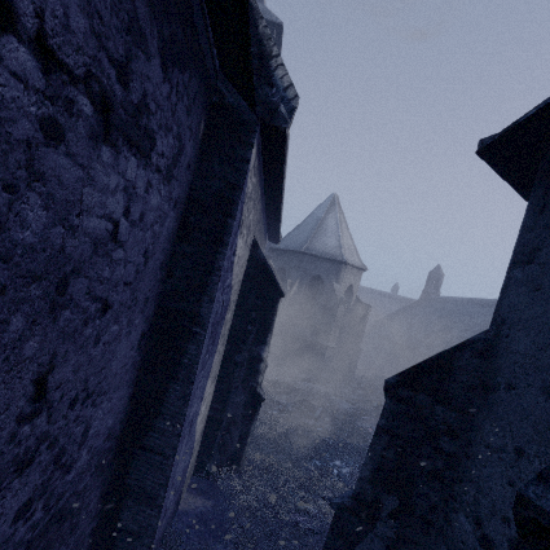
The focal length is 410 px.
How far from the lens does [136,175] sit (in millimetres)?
3528

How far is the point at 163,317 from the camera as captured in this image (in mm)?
5512

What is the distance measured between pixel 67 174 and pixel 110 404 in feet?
9.48

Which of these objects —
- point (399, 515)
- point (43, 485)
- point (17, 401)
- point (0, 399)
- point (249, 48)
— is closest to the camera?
point (0, 399)

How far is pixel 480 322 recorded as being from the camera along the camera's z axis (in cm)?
3517

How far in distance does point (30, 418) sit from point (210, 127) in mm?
4195

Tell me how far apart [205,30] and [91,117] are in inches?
99.2

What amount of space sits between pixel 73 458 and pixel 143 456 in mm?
2014

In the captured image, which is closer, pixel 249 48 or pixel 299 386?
pixel 249 48

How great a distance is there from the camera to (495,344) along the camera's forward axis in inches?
195

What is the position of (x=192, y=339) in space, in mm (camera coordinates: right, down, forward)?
(-1134, 897, 5505)

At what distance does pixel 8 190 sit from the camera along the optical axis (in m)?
1.96

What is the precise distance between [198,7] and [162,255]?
251 centimetres

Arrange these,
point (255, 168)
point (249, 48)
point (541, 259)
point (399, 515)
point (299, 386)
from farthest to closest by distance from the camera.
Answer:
point (299, 386), point (255, 168), point (399, 515), point (541, 259), point (249, 48)

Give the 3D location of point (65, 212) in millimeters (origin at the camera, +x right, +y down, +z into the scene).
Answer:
(-1274, -364, 2513)

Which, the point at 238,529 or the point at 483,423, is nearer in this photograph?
the point at 483,423

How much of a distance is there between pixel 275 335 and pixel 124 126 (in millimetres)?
22782

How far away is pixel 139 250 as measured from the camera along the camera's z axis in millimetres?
4046

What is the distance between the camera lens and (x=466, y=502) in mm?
4502

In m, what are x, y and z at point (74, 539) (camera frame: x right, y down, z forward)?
(-2.30, 3.03, 4.32)

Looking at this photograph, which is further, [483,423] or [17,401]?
[483,423]

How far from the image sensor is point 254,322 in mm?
9620

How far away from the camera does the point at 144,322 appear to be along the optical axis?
16.4 feet
